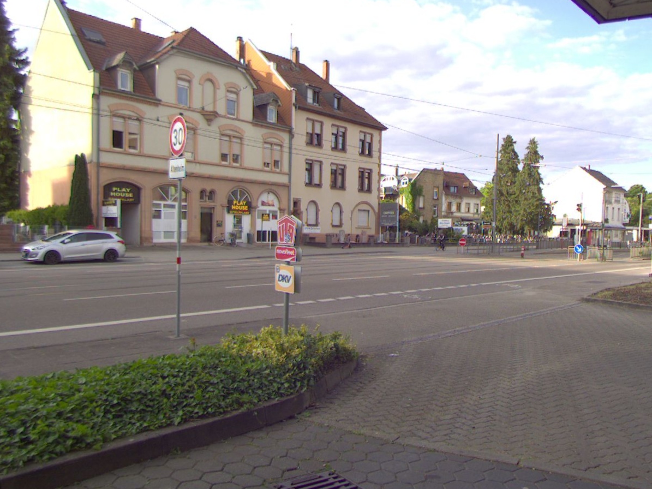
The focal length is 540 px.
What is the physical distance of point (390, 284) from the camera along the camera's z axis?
55.3 feet

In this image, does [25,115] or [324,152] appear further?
[324,152]

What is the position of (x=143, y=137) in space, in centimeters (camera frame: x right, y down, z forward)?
(-1180, -667, 3581)

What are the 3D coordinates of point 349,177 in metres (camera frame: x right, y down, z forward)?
(2.26, -6.02, 50.66)

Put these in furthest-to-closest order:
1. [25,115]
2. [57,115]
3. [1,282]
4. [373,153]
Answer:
[373,153]
[25,115]
[57,115]
[1,282]

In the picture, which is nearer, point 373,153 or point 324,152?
point 324,152

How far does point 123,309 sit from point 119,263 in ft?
39.9

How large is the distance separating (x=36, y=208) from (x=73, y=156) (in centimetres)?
505

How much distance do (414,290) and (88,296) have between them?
8.54m

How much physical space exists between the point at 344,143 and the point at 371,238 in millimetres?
8867

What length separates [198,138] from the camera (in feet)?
128

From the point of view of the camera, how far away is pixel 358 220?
52.2m

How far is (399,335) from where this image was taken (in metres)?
8.98

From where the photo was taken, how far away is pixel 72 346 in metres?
7.58

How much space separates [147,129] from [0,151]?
12.7 m

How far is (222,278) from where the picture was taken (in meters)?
17.0

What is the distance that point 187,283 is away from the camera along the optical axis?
15.3m

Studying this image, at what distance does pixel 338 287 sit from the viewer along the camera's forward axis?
51.3 feet

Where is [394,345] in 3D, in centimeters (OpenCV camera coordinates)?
(107, 149, 819)

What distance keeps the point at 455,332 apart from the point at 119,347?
17.7 ft

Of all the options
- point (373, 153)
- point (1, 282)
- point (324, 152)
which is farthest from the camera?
point (373, 153)

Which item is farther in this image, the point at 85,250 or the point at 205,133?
the point at 205,133

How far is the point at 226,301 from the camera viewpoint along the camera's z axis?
494 inches
